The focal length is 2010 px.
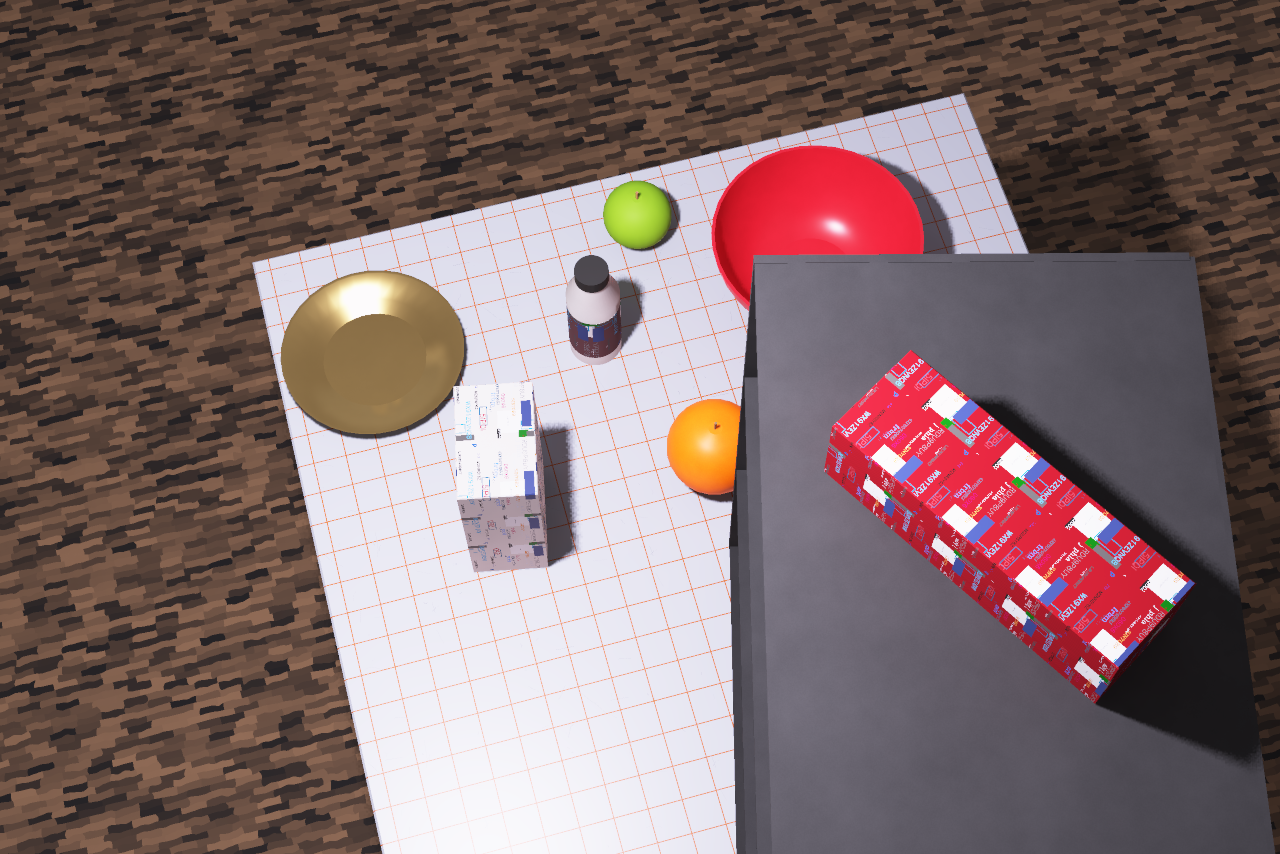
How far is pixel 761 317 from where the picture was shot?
1.281 m

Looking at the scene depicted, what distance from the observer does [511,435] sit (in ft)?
5.328

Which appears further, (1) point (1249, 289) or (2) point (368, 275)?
(1) point (1249, 289)

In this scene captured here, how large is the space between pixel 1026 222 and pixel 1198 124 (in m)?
0.284

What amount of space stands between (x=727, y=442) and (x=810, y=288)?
442 millimetres

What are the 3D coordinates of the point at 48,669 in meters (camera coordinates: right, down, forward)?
(-0.699, 0.287, 2.372)

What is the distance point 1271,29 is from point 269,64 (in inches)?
53.81

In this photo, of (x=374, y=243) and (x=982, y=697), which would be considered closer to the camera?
(x=982, y=697)

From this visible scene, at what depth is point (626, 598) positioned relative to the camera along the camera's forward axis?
5.706 feet

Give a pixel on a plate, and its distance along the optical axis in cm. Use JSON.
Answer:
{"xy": [372, 352], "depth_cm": 183.7}

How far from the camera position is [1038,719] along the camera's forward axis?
116.9 centimetres

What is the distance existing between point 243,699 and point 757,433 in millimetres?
1121

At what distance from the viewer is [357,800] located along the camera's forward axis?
2.303m

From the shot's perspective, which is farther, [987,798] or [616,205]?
[616,205]

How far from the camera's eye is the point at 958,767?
1.157 metres

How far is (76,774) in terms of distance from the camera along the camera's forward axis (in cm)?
231.9

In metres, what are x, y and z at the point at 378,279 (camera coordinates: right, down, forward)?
(-0.241, -0.136, 1.852)

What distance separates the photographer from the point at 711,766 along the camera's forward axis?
1.676 metres
